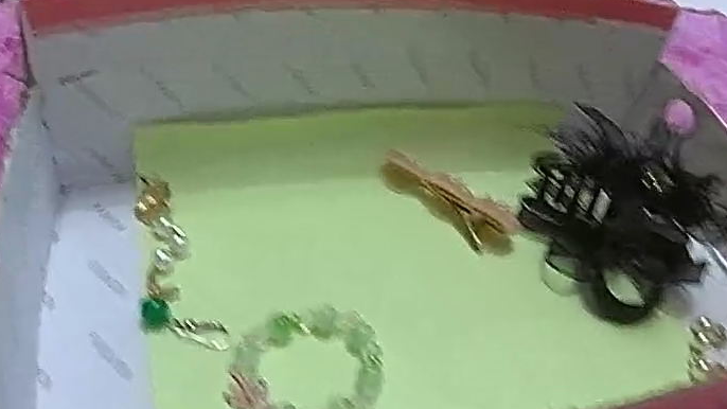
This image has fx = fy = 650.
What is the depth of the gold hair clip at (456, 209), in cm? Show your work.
Real size ≈ 6.4 cm
Opposite edges: (381, 168), (514, 242)
Size in pixels = √((514 − 381)² + (242 − 168)²) = 152 px
Depth = focal length × real size / size in pixels = 650 × 6.4 / 152 = 27.4 cm
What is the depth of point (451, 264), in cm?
23.9
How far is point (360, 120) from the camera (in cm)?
26.4
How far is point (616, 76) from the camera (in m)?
0.275
